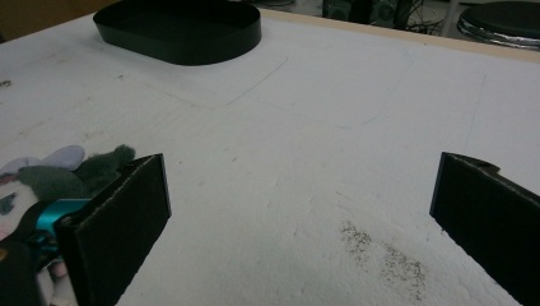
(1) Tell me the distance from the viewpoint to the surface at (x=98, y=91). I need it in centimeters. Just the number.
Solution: 32.0
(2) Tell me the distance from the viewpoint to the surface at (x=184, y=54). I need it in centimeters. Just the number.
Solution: 33.9
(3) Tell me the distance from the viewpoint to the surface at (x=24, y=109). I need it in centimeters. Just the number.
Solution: 30.5
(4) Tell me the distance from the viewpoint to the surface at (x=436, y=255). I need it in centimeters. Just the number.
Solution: 15.5
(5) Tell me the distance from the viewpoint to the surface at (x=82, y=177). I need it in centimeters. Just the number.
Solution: 17.1
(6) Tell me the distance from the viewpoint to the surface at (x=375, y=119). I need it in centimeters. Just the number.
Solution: 24.5
